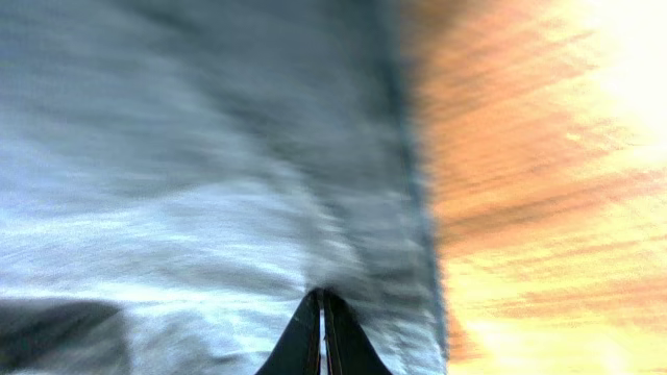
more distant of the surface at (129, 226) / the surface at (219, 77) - The surface at (129, 226)
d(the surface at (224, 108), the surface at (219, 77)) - 0.6 cm
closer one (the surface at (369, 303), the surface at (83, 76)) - The surface at (83, 76)
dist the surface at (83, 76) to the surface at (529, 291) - 10.3 cm
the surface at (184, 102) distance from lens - 6.3 cm
